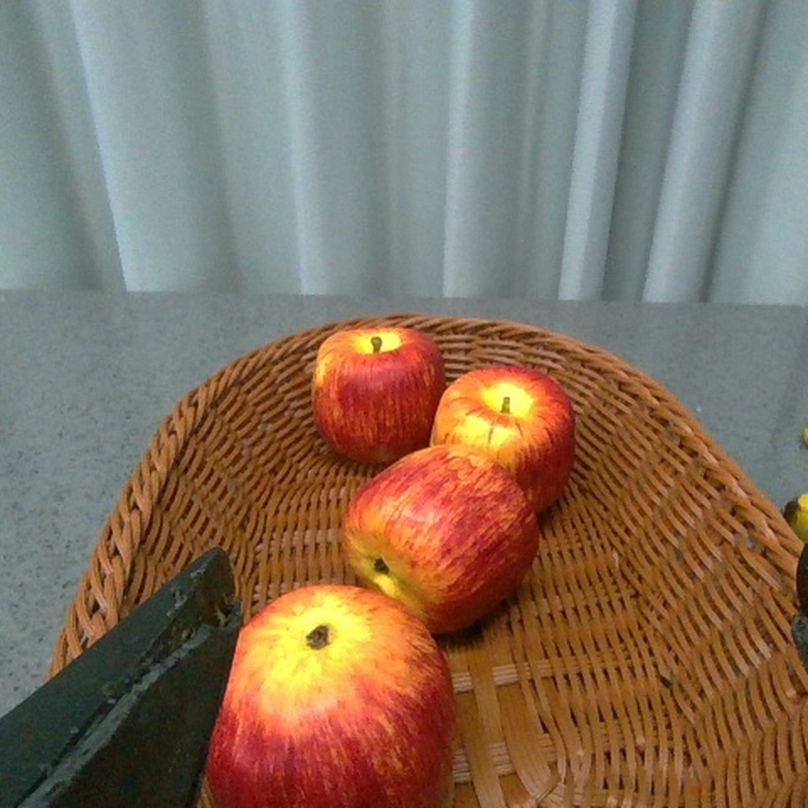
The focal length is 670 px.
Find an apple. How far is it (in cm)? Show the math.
Location: (440, 531)
Edges: (380, 471), (505, 596)
Apparent size = √((505 − 380)² + (596 − 471)²) = 177 px
Actual size ≈ 6.6 cm
Distance from the camera = focal length × actual size / apparent size = 670 × 6.6 / 177 = 25.0 cm
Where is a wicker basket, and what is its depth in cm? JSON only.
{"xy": [635, 677], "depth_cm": 25.0}
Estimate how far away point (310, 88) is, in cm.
54.0
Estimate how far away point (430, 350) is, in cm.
33.3
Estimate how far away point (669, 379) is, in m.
0.491
